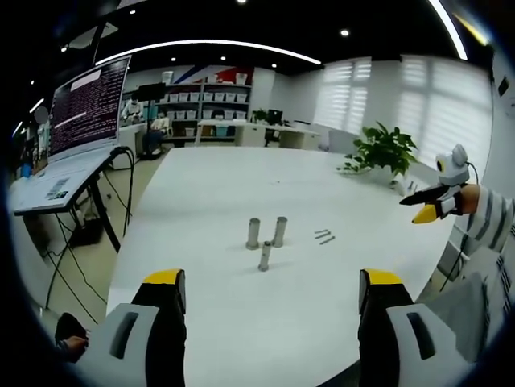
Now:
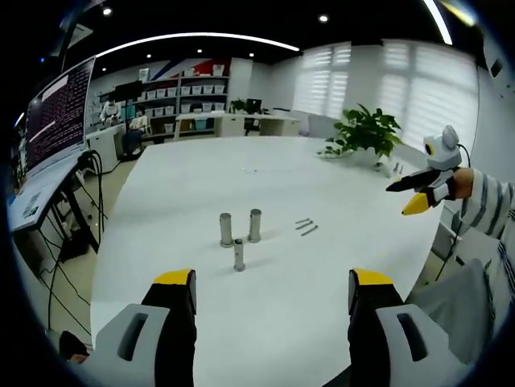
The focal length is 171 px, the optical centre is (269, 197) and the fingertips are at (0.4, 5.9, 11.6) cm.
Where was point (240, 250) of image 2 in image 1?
[267, 251]
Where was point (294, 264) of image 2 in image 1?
[312, 268]
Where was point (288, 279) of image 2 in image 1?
[306, 281]
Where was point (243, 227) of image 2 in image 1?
[268, 233]
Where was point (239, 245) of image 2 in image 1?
[267, 247]
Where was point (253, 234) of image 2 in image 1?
[277, 239]
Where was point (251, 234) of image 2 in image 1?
[275, 239]
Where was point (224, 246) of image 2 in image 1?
[249, 248]
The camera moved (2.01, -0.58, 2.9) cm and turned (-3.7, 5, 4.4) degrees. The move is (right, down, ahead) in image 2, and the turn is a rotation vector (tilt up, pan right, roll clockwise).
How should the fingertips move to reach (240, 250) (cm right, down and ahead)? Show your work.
Match in image 1: (267, 251)
Lens distortion: too large to triangulate
Depth by eye ≈ 23.5 cm
Right of the camera ≈ -4.1 cm
Down from the camera ≈ 7.5 cm
From the fingertips = (right, down, depth) − fingertips = (-4.1, 7.5, 23.5) − (0.4, 5.9, 11.6) = (-4.5, 1.6, 11.9) cm
Would closing now pinch that exact spot? no
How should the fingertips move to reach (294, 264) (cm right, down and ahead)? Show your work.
Match in image 1: (312, 268)
Lens distortion: too large to triangulate
Depth by eye ≈ 28.1 cm
Right of the camera ≈ 4.5 cm
Down from the camera ≈ 11.6 cm
From the fingertips = (right, down, depth) − fingertips = (4.5, 11.6, 28.1) − (0.4, 5.9, 11.6) = (4.1, 5.7, 16.5) cm
Would closing now pinch that exact spot? no
